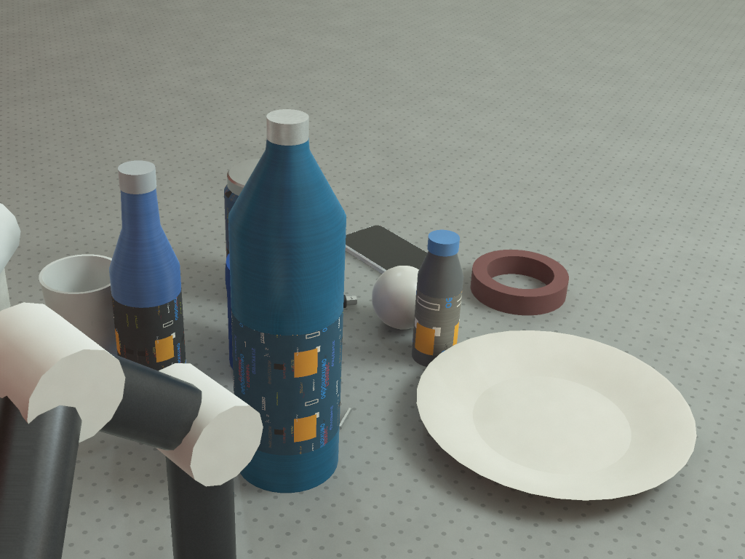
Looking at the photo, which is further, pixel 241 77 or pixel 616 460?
pixel 241 77

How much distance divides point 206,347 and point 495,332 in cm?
29.3

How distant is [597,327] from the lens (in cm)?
105.8

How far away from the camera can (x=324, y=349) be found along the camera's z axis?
0.754m

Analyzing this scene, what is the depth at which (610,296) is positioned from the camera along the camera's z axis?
1116mm

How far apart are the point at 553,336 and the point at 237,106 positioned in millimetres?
805

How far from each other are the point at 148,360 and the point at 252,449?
0.298 m

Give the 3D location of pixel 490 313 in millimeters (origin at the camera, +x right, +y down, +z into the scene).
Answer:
(129, 37, 1073)

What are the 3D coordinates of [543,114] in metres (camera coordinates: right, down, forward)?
(0.284, -0.274, 1.634)

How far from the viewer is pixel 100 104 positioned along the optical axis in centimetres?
158.5

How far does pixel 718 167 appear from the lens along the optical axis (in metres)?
1.465

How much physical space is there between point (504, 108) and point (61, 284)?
94.1 cm

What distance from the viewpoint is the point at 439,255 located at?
923 millimetres

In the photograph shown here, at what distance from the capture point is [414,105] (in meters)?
1.644

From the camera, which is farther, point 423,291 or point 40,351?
point 423,291

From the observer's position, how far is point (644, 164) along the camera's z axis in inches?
57.58

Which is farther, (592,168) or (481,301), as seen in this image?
(592,168)
